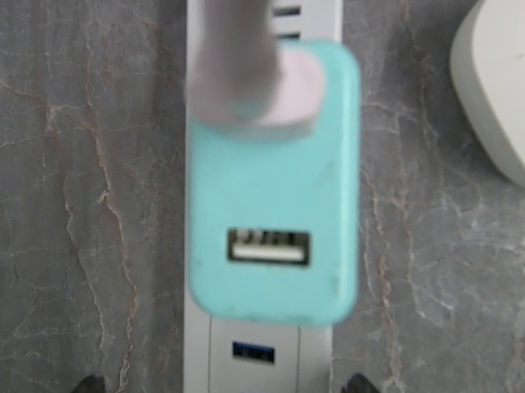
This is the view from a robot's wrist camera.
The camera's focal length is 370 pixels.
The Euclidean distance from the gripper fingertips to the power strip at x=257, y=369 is thirteen millimetres.
